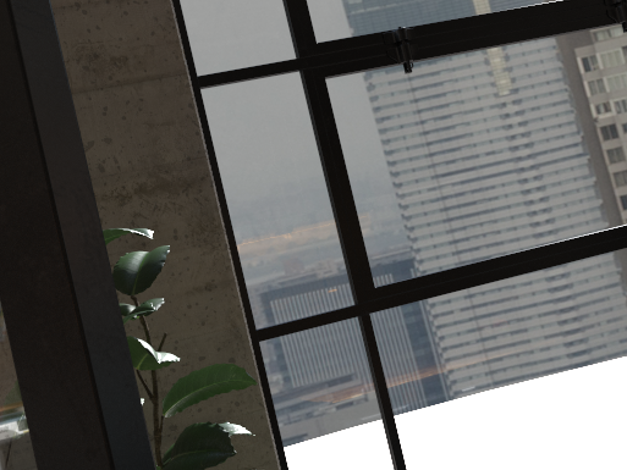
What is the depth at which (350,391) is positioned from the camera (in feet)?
8.71

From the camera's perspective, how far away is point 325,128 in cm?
268

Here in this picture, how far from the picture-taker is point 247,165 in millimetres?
2619

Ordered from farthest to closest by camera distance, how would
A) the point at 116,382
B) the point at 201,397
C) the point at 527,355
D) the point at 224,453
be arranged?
the point at 527,355, the point at 201,397, the point at 224,453, the point at 116,382

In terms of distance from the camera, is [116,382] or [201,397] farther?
[201,397]

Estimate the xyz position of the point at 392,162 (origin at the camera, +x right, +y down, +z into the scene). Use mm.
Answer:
(199, -182, 2749)

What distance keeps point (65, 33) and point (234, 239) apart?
618 millimetres

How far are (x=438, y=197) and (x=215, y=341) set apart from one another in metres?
0.71

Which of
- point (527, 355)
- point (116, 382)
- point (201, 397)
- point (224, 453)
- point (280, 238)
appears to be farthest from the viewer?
point (527, 355)

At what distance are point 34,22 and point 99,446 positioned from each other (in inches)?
7.9

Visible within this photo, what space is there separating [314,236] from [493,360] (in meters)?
0.57

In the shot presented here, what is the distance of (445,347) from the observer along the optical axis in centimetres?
275

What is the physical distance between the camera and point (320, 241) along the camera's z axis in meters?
2.67

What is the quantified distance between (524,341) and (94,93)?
1.26 m

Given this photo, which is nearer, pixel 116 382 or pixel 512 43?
pixel 116 382

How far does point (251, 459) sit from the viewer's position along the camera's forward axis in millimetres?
2484

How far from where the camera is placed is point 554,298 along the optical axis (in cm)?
286

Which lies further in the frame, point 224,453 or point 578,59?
point 578,59

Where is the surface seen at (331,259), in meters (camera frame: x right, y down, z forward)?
(0.04, 0.06, 2.67)

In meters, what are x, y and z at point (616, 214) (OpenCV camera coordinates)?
(0.80, -0.06, 2.95)

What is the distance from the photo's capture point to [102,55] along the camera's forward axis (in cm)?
245

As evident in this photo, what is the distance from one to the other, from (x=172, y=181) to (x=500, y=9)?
1029 mm

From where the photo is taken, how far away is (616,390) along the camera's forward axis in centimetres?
290
